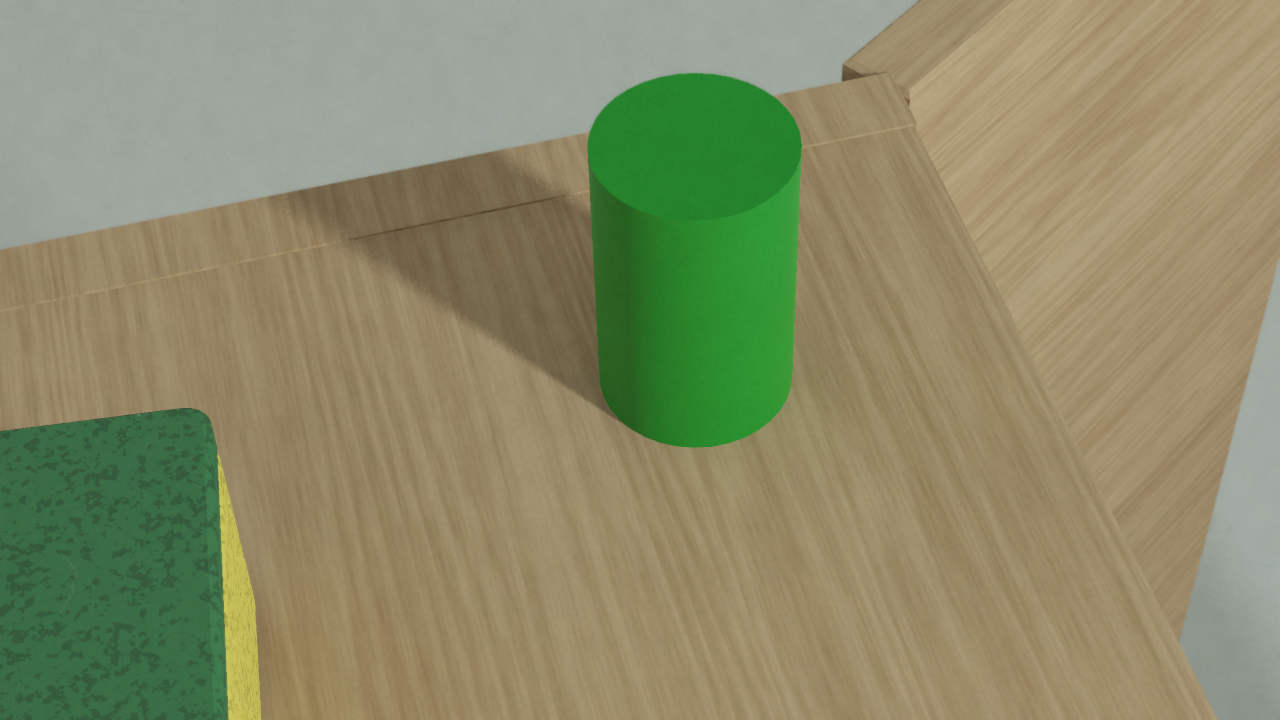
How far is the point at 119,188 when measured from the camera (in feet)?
6.95

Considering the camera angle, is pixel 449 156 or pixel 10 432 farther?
pixel 449 156

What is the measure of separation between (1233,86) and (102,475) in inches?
12.01

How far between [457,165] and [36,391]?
7.5cm

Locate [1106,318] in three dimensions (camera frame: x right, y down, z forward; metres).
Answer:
(0.103, -0.009, 0.521)

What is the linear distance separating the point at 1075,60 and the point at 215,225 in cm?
16.3

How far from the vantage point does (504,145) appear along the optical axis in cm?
214.6

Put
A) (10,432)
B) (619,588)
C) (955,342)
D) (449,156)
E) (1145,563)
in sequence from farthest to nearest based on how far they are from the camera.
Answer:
1. (449,156)
2. (1145,563)
3. (955,342)
4. (619,588)
5. (10,432)

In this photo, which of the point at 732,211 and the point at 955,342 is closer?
the point at 732,211

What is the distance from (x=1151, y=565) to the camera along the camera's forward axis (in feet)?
2.16

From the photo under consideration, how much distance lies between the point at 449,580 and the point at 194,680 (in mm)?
63

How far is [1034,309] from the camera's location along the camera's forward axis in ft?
1.58

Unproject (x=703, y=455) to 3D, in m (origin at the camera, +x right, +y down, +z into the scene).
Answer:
(0.009, 0.014, 0.336)

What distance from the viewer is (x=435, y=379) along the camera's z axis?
347 mm

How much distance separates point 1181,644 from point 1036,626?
59.29 inches

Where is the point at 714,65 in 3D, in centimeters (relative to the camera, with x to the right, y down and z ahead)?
(7.0, -27.6, 221.2)

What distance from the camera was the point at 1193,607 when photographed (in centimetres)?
179.1

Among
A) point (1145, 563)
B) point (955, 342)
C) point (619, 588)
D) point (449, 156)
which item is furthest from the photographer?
point (449, 156)

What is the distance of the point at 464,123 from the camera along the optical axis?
2.17m

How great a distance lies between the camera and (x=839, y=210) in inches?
14.51

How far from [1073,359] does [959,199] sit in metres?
0.10

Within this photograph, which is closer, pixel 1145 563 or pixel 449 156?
pixel 1145 563

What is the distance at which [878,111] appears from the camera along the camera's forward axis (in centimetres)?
38.3
